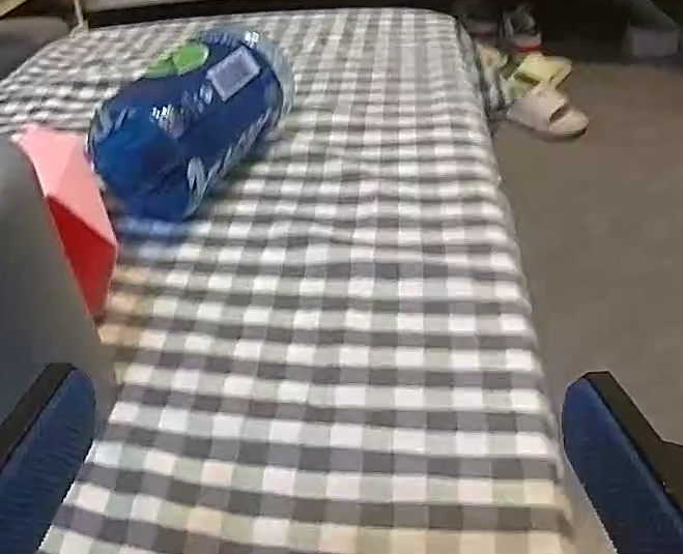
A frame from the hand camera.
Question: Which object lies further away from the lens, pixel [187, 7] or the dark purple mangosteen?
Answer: Not in the image

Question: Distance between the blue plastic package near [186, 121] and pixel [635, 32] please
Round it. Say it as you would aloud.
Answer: One hundred eighty-one centimetres

